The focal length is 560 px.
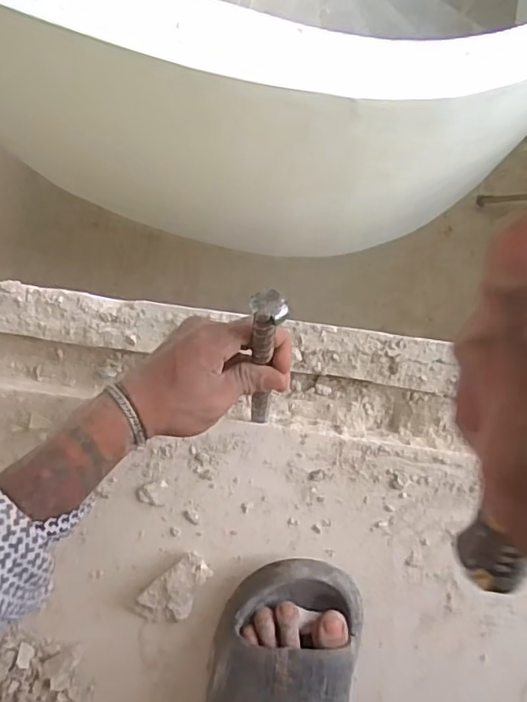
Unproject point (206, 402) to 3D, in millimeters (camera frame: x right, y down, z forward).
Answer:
(-42, 38, 410)

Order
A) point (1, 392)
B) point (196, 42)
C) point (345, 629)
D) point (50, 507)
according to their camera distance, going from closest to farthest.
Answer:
point (50, 507) < point (345, 629) < point (1, 392) < point (196, 42)

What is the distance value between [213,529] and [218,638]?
0.093 m

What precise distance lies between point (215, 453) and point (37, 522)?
192 millimetres

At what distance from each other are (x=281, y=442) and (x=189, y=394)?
139 millimetres

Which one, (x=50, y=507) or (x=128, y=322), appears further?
(x=128, y=322)

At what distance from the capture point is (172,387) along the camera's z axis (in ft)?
1.302

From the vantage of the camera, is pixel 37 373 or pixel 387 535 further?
pixel 37 373

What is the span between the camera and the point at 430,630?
0.503m

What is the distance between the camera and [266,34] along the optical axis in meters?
1.019

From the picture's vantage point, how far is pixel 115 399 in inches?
15.50

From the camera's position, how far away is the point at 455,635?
501 millimetres

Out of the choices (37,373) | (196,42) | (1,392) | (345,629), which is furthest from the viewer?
(196,42)

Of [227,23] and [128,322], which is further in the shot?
[227,23]

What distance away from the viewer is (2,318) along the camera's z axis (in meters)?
0.560

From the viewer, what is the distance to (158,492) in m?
0.508

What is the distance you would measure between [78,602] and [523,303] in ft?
1.630

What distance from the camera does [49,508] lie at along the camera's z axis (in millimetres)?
355

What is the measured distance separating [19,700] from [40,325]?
345mm

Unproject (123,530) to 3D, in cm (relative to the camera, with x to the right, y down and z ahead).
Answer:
(-12.9, 16.4, 50.9)

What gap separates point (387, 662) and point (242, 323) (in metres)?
0.338

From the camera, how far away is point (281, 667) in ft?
1.458

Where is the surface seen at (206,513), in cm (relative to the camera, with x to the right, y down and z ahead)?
(-5.3, 14.9, 51.0)
